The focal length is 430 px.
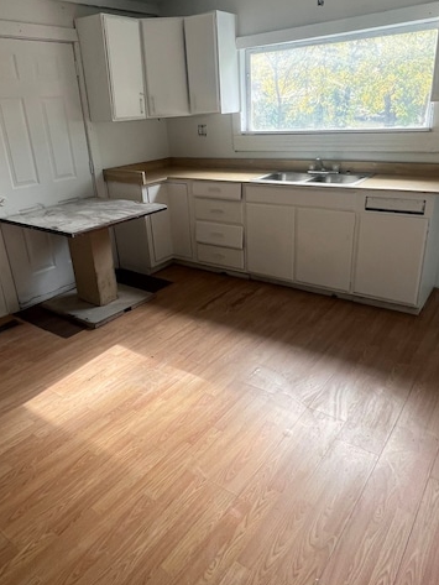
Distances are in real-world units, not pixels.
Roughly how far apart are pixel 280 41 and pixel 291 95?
17.0 inches

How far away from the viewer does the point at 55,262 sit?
362 cm

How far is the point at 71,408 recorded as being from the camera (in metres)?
2.28

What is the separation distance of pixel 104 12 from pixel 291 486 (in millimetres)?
3818

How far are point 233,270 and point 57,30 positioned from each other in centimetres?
241

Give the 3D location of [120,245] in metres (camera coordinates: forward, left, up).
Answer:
(4.12, 0.98, 0.47)

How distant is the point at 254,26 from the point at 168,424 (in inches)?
130

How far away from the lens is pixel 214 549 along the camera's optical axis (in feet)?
5.06

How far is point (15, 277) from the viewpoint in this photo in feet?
11.1

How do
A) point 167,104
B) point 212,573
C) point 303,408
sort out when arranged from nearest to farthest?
point 212,573
point 303,408
point 167,104

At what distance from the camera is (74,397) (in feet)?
7.77

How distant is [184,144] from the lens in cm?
439

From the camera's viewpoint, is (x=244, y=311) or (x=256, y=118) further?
(x=256, y=118)

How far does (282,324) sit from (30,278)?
2082mm

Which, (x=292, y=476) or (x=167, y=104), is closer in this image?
(x=292, y=476)

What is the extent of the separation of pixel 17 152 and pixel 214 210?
1628 millimetres

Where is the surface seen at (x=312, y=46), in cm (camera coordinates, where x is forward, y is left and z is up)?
(341, -75, 201)

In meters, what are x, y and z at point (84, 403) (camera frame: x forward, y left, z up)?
(2.31, 0.74, -0.60)

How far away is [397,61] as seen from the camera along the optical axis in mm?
3064

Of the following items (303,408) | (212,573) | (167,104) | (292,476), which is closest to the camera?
(212,573)

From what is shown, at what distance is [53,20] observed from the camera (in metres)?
3.22

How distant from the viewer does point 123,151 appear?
4.04m
